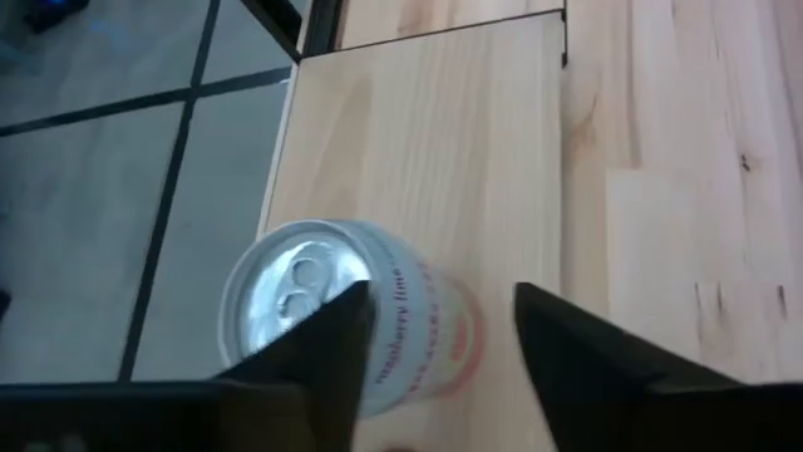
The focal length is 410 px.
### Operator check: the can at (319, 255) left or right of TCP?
left

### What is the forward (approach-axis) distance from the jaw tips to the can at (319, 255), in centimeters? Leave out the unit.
1.9

